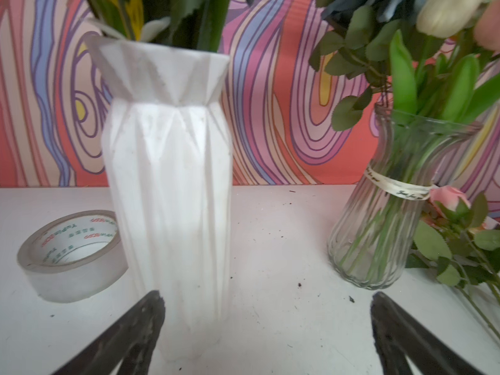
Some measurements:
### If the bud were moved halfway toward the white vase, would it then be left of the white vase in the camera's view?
no

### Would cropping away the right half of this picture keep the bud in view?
no

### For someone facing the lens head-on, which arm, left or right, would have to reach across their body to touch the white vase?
left

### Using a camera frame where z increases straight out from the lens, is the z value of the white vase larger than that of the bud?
no

